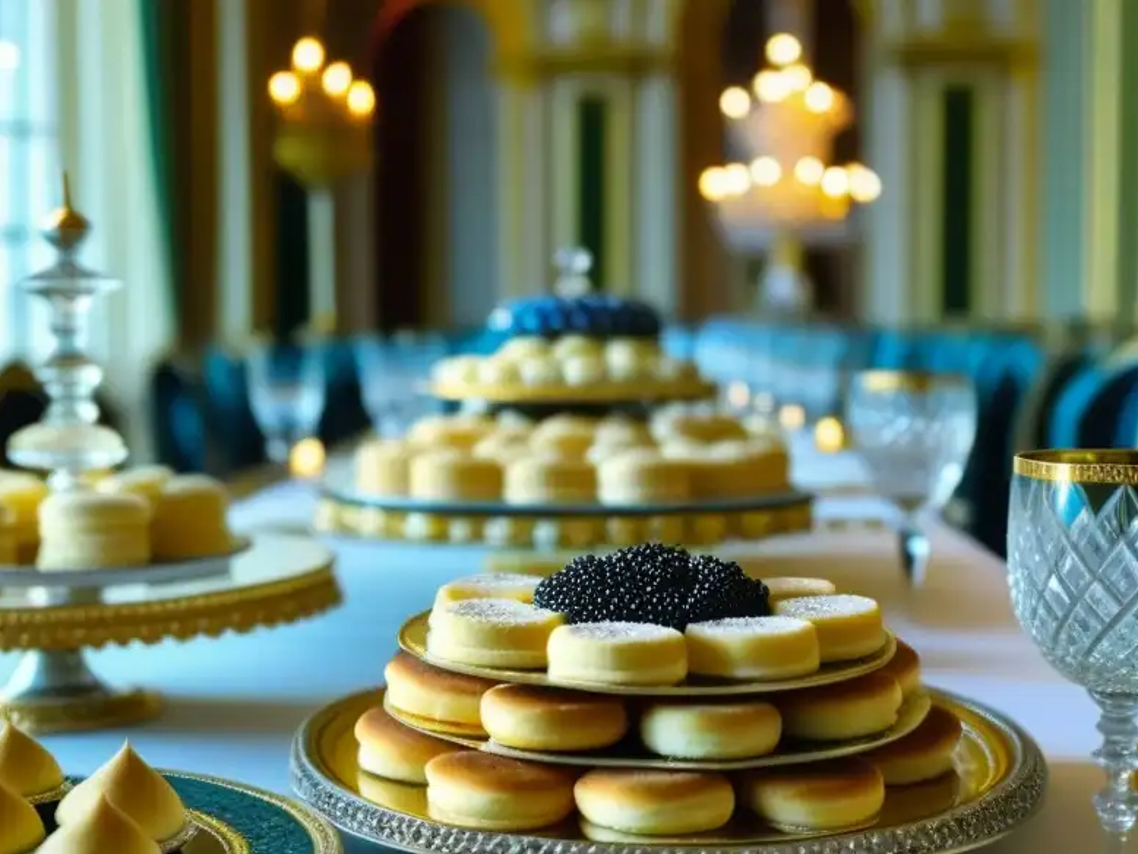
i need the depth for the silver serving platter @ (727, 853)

approx. 105 centimetres

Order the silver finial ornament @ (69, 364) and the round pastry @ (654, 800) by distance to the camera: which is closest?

the round pastry

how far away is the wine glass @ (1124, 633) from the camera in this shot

approx. 108 centimetres

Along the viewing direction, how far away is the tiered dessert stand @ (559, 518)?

approx. 181 centimetres

